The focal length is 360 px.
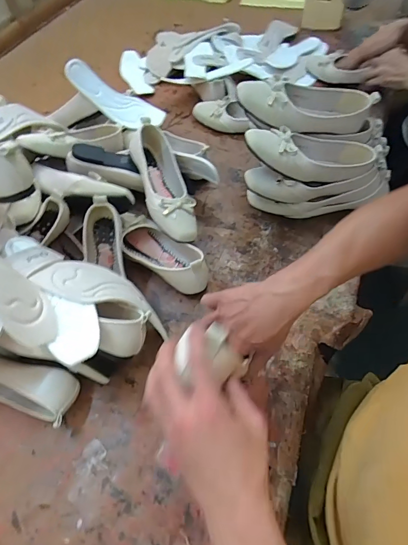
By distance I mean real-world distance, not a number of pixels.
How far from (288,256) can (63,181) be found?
438 mm

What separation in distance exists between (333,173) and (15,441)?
665 millimetres

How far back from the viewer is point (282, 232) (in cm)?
71.7

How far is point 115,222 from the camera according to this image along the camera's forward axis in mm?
636

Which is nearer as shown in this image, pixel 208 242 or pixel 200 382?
pixel 200 382

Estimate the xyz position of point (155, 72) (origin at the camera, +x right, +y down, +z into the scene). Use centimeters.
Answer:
(-13.9, -57.4, 103.9)

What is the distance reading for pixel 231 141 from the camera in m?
0.89

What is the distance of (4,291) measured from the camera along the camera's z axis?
1.485ft

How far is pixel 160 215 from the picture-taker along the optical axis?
2.055ft

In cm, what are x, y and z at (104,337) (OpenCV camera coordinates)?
(-14.2, 9.2, 51.3)

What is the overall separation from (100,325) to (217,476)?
0.28 metres

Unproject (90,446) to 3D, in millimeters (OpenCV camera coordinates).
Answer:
(-165, 252, 526)

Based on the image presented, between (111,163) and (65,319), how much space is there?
350mm

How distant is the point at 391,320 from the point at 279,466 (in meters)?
0.76

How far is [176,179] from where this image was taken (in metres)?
0.71

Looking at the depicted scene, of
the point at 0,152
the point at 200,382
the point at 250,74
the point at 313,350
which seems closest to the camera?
the point at 200,382

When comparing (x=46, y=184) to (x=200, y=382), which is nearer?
(x=200, y=382)

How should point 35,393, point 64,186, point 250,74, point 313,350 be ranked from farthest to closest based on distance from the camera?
point 250,74 → point 64,186 → point 313,350 → point 35,393

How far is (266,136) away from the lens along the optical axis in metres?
0.60

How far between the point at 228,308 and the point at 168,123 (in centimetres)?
67.6

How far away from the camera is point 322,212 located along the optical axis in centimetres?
71.0

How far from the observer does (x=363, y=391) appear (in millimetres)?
612
